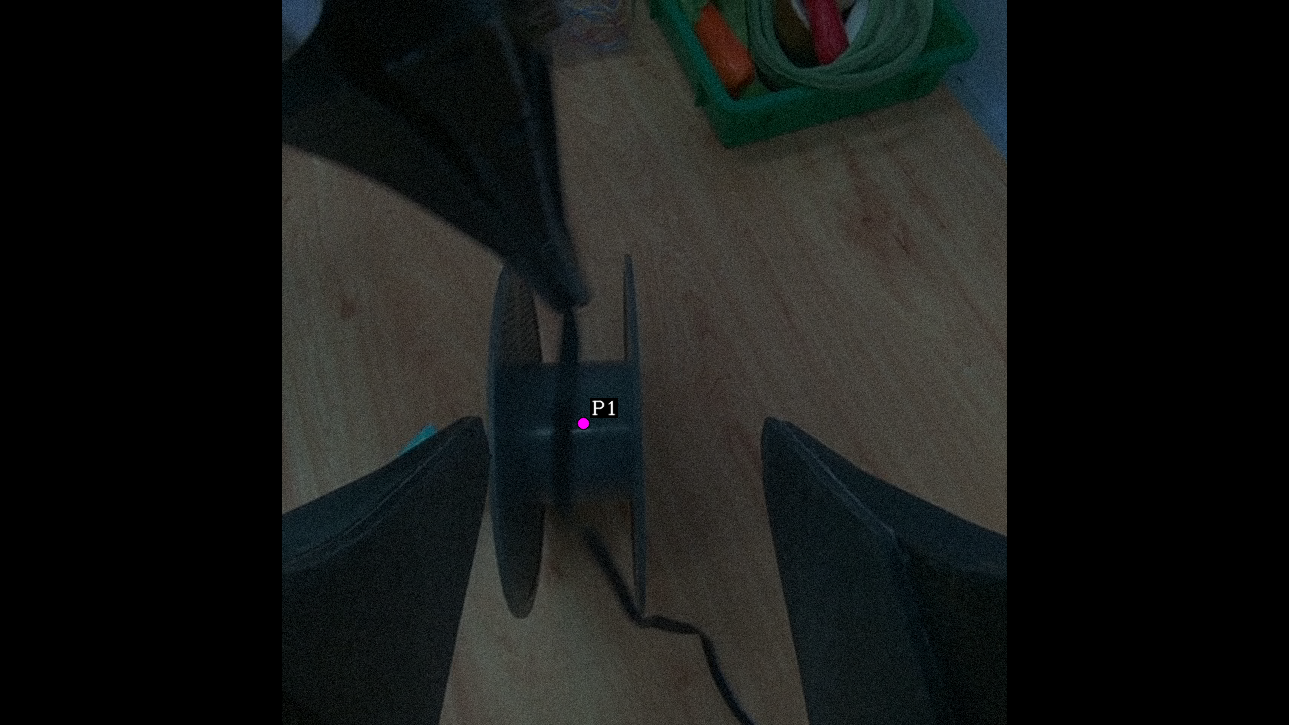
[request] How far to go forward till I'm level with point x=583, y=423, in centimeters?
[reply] approximately 10.5cm
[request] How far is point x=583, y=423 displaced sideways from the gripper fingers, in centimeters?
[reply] 1.7cm to the left
